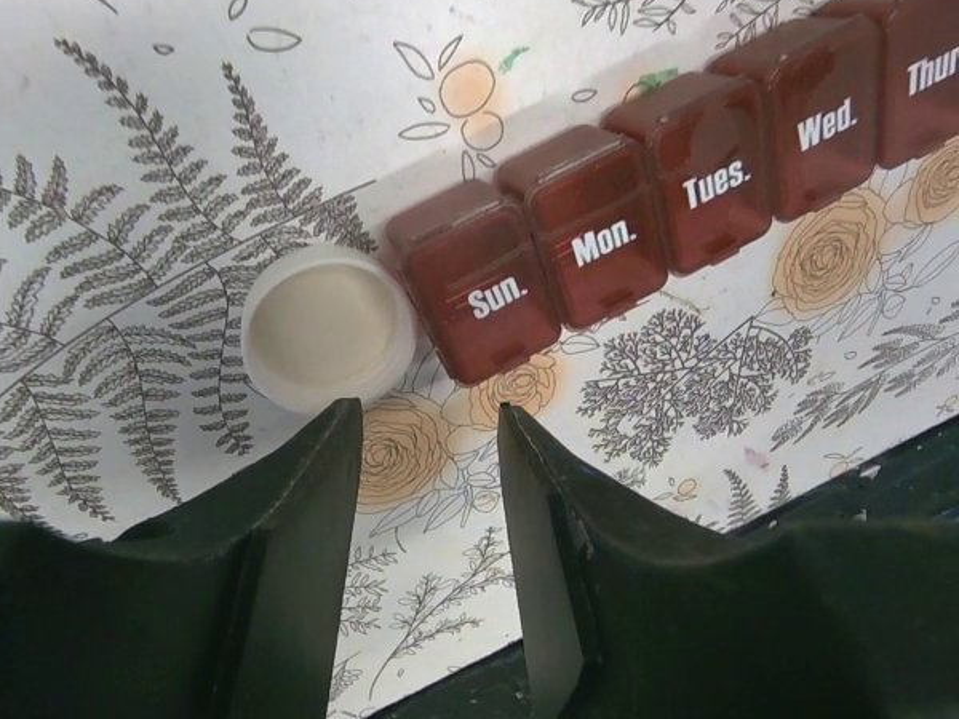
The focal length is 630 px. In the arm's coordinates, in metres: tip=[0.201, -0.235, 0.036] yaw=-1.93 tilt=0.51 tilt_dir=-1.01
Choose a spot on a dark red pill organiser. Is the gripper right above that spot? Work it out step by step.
Dark red pill organiser: at (584, 187)
Going straight down, the gripper lands at: (406, 376)
Error right in the image ≈ 0.031 m
Error up in the image ≈ 0.053 m
Image right, in the arm's axes = (cos(yaw), sin(yaw)) = (cos(-1.93), sin(-1.93)) = (-0.352, -0.936)
Image up, in the arm's axes = (-sin(yaw), cos(yaw)) = (0.936, -0.352)
Move = error right × image right + error up × image up = 0.031 × (-0.352, -0.936) + 0.053 × (0.936, -0.352) = (0.039, -0.048) m
New position = tip + move = (0.201, -0.235) + (0.039, -0.048) = (0.240, -0.283) m
Distance to move = √(0.039² + (-0.048)²) = 0.062 m
Lined up (within 0.02 m)? 0.062 ≥ 0.02, so no
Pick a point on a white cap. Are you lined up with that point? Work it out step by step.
White cap: at (328, 320)
Going straight down, the gripper lands at: (406, 376)
Error right in the image ≈ -0.020 m
Error up in the image ≈ 0.019 m
Image right, in the arm's axes = (cos(yaw), sin(yaw)) = (cos(-1.93), sin(-1.93)) = (-0.352, -0.936)
Image up, in the arm's axes = (-sin(yaw), cos(yaw)) = (0.936, -0.352)
Move = error right × image right + error up × image up = -0.020 × (-0.352, -0.936) + 0.019 × (0.936, -0.352) = (0.025, 0.012) m
New position = tip + move = (0.201, -0.235) + (0.025, 0.012) = (0.226, -0.223) m
Distance to move = √(0.025² + 0.012²) = 0.028 m
Lined up (within 0.02 m)? 0.028 ≥ 0.02, so no
